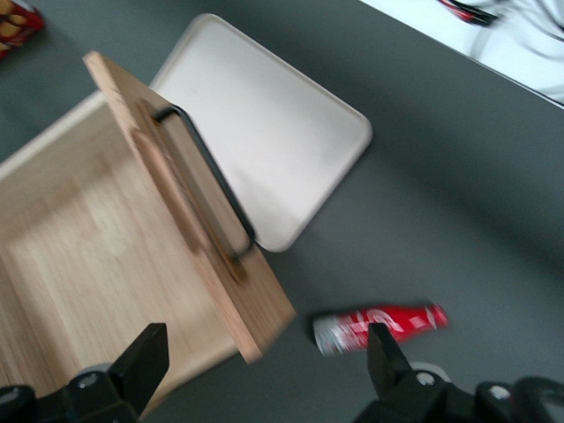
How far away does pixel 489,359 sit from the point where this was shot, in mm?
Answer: 487
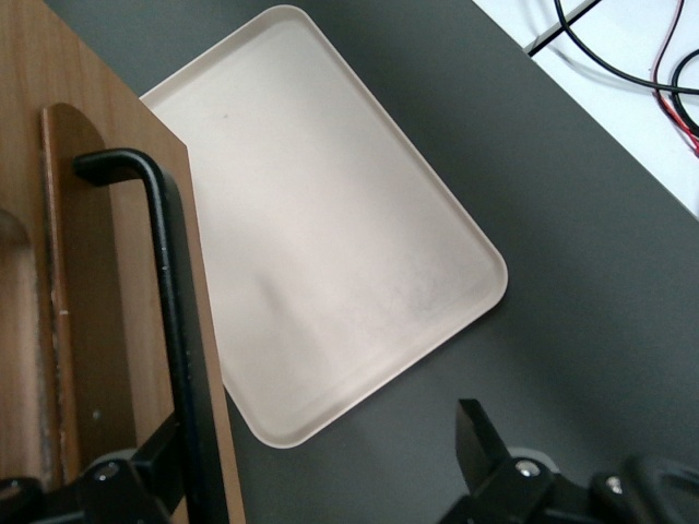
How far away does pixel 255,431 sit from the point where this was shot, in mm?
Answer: 366
